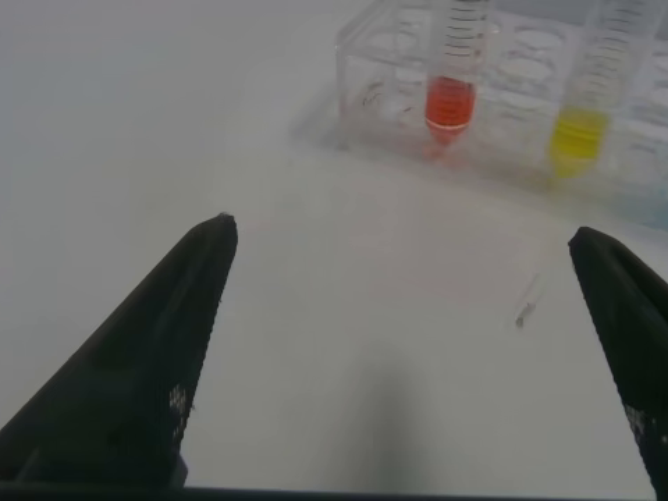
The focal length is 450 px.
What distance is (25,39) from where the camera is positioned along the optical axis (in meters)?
0.432

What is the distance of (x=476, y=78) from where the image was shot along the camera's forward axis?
0.791 feet

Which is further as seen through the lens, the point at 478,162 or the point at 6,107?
the point at 6,107

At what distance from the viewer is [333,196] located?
273 millimetres

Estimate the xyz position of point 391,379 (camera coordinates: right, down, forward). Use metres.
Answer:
(0.025, 0.056, 0.195)

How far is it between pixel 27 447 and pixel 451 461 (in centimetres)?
14.9

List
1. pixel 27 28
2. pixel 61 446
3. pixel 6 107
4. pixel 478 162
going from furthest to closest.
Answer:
pixel 27 28 > pixel 6 107 > pixel 478 162 > pixel 61 446

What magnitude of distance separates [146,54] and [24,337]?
27.9 cm

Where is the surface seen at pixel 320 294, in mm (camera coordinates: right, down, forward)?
(-6, 22, 227)

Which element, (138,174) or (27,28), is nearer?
(138,174)

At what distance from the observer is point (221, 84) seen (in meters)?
0.365

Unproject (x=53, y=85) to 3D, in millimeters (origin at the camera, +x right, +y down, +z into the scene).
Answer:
(-223, -131, 375)

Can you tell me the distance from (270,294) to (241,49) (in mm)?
268

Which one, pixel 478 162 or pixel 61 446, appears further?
pixel 478 162

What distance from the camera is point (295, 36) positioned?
1.359 ft

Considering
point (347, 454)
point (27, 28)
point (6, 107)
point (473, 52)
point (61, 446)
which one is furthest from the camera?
point (27, 28)

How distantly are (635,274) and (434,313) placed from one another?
125 millimetres

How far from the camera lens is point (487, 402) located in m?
0.185

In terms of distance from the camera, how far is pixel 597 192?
0.806ft

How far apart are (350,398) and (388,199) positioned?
12.4 centimetres

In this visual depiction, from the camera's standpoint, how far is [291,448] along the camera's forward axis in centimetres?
17.9

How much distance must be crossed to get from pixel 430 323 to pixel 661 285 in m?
0.128

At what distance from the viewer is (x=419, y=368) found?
19.8cm
